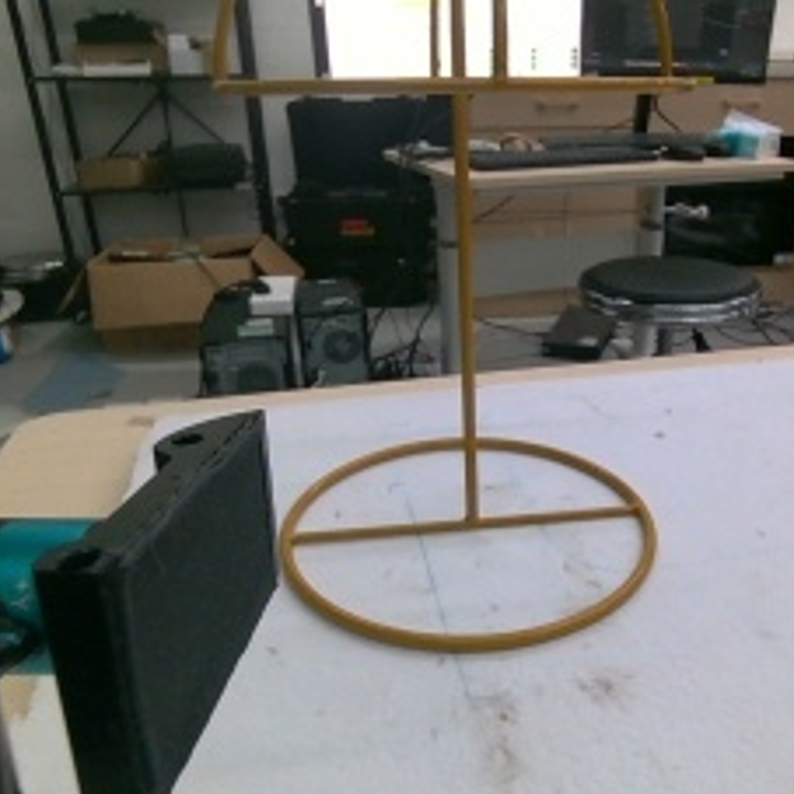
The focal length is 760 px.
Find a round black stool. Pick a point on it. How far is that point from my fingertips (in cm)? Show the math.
Where the fingertips would meet: pixel (555, 470), depth: about 11.4 cm
Round black stool: pixel (662, 292), depth: about 127.4 cm
Forward = object depth - fingertip depth = 127.4 - 11.4 = 116.0 cm
Right of the fingertips: about 27.9 cm
Down from the fingertips: about -22.2 cm
Straight-line distance = sqrt(forward^2 + right^2 + down^2) = sqrt(116.0^2 + 27.9^2 + (-22.2)^2) = 121.4 cm
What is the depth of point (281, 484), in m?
0.372
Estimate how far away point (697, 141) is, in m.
1.782
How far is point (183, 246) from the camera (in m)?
2.723
